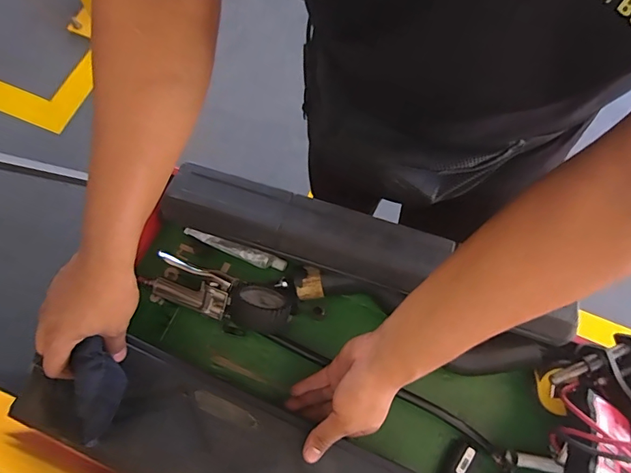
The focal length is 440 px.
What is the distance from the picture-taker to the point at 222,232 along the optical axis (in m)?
0.539

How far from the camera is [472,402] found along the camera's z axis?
587 mm

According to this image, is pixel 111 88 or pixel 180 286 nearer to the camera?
pixel 111 88

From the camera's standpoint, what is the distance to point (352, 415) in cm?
41.3

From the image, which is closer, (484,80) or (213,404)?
(484,80)

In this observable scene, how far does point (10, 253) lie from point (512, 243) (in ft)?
4.565

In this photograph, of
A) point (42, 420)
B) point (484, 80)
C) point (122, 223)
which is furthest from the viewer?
point (42, 420)

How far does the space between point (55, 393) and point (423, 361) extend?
14.53 inches

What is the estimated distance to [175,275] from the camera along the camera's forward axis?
23.52 inches

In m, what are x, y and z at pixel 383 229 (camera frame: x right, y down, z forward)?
(0.078, -0.008, 0.499)

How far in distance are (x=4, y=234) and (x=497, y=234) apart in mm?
1395

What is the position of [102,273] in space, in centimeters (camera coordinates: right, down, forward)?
(-19.2, 3.4, 39.5)

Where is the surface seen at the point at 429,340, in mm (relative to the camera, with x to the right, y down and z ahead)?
(98, 89, 373)

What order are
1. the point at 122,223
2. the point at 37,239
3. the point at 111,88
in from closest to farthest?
the point at 111,88 < the point at 122,223 < the point at 37,239

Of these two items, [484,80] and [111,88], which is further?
[111,88]

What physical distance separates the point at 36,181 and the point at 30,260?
247mm

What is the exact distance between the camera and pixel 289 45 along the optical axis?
136.8 centimetres

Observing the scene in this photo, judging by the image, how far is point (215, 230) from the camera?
0.546m

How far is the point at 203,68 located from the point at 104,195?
0.462 feet

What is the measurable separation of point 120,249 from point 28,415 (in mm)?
220

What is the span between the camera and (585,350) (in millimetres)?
499

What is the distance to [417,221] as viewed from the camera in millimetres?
790

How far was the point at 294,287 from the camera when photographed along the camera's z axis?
571mm
